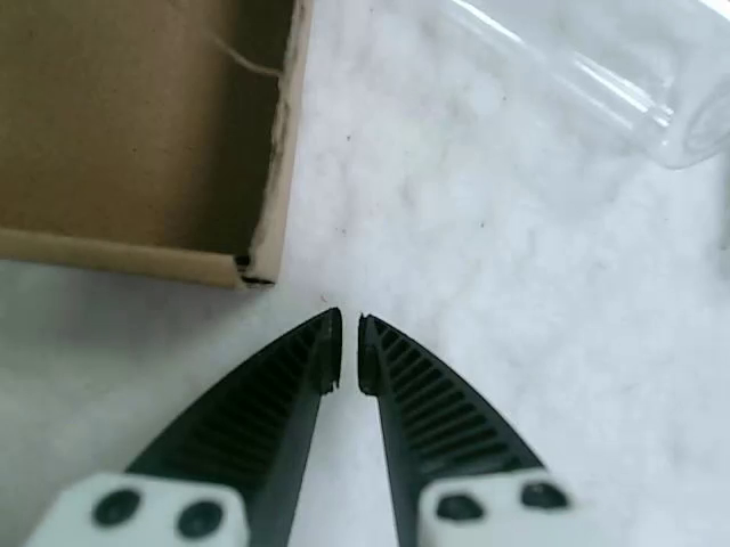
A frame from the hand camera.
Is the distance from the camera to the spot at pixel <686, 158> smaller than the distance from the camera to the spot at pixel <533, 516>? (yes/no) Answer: No
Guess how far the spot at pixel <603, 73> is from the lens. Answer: 5.7 in
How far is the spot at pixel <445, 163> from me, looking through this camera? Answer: 5.6 in
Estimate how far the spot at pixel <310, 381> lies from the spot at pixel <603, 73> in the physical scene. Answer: 4.6 in
